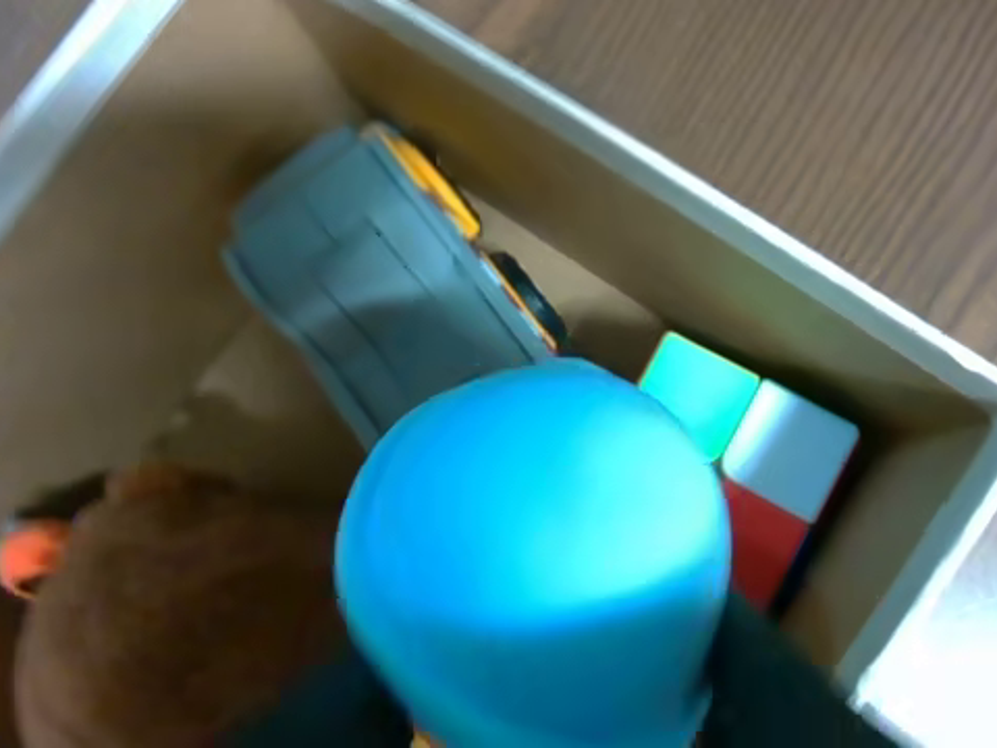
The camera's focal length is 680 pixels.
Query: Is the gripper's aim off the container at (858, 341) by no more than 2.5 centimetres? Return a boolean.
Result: false
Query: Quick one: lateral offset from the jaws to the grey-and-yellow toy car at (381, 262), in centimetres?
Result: left by 3.6 centimetres
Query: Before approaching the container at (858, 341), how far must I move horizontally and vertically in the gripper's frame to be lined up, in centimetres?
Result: right by 5.5 centimetres; up by 2.6 centimetres
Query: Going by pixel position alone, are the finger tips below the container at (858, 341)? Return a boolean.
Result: true
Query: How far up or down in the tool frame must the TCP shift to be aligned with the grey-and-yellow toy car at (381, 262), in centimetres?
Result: up by 2.9 centimetres
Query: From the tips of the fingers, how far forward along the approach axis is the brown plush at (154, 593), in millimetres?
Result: about 38 millimetres
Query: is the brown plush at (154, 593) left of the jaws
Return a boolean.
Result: true
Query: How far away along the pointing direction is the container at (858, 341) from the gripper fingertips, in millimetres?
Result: about 37 millimetres
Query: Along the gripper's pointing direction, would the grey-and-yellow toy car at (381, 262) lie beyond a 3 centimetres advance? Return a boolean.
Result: true
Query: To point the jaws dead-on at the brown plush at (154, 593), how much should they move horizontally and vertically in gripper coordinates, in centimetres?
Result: left by 8.5 centimetres; down by 3.4 centimetres
